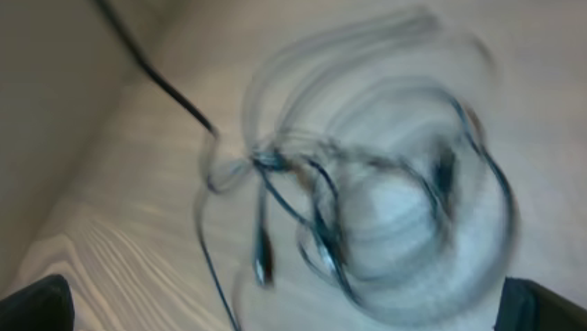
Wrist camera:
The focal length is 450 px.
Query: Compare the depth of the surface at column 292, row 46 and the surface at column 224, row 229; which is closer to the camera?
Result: surface at column 224, row 229
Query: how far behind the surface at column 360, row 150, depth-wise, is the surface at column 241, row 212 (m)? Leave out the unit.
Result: 0.067
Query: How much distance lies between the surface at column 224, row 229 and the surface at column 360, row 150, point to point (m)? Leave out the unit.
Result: 0.152
